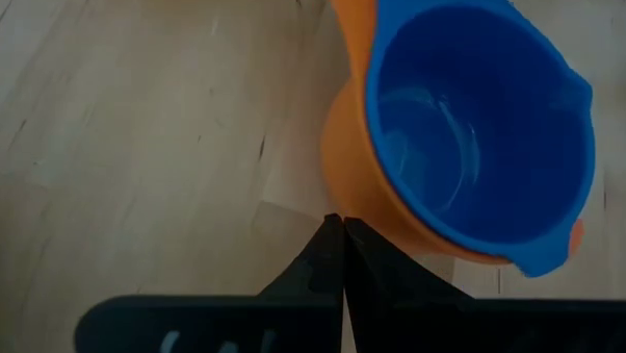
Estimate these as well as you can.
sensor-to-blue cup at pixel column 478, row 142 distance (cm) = 14
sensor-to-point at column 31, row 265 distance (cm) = 11
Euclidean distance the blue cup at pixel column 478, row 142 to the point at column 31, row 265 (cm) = 16
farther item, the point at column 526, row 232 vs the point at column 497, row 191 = point at column 497, row 191
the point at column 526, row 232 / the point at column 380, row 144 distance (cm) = 6
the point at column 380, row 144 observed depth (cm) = 8
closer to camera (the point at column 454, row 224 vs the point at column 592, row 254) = point at column 454, row 224
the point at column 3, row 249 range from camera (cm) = 10
